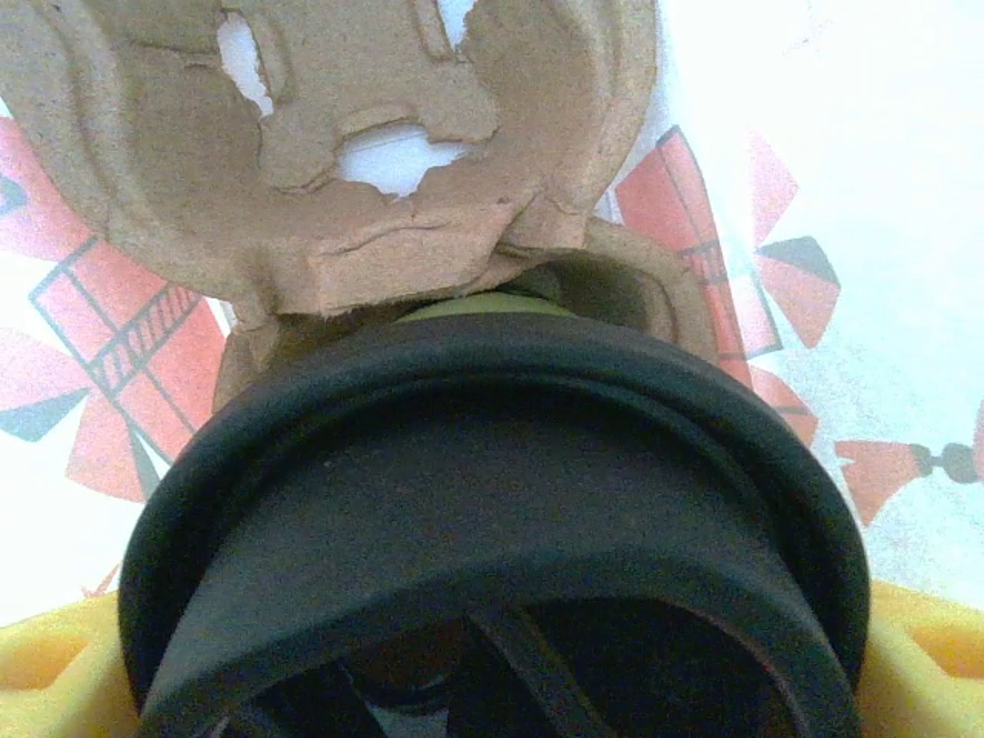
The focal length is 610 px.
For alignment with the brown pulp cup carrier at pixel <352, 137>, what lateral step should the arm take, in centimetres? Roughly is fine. Left: 3 cm.
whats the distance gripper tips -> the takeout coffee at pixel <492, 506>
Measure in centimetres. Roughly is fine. 5 cm.
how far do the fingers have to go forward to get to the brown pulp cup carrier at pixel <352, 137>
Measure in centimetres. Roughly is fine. 6 cm.
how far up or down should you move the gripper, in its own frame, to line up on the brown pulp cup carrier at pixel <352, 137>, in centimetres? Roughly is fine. Up: 6 cm.
